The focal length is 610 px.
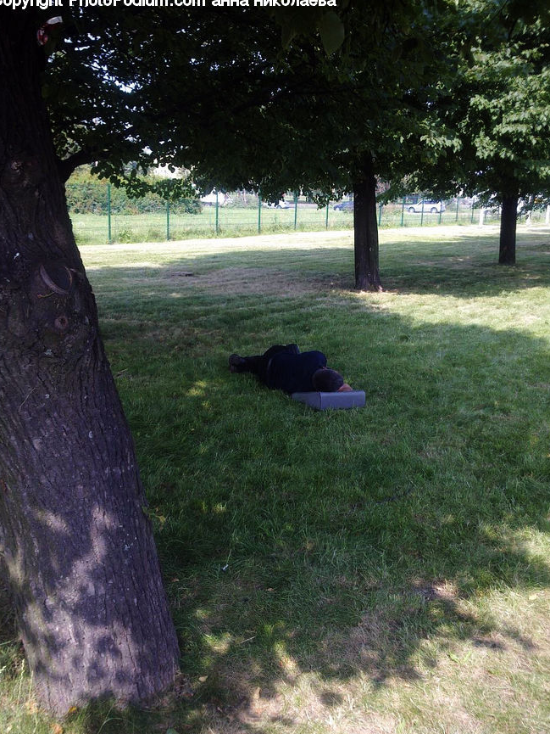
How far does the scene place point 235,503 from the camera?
408 cm

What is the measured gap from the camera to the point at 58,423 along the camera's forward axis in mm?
2434

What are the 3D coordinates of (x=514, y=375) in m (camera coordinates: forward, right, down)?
(6.85, 2.69, 0.09)

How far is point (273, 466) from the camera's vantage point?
4581 mm

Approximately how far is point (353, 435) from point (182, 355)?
10.6 feet

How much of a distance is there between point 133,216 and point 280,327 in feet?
74.1

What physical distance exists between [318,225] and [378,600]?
36.3m

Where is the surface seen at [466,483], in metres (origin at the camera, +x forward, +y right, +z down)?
(4.34, 1.35, 0.82)

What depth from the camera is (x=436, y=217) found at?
1971 inches

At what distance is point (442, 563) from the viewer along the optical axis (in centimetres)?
344

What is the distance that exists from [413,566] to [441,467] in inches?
51.2

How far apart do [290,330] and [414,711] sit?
6878 mm

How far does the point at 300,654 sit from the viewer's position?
282cm

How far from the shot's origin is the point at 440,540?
12.0 feet

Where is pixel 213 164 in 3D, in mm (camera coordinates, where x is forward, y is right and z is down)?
(6950, -704, -2305)

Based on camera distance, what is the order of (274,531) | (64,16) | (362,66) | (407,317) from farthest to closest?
(407,317)
(362,66)
(64,16)
(274,531)

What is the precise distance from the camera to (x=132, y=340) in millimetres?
8534

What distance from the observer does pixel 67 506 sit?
2.45m

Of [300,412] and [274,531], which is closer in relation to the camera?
[274,531]

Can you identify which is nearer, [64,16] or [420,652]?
[420,652]

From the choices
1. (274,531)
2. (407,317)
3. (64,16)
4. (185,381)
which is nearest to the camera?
(274,531)

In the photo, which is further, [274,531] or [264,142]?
[264,142]

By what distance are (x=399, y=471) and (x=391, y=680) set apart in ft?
6.52
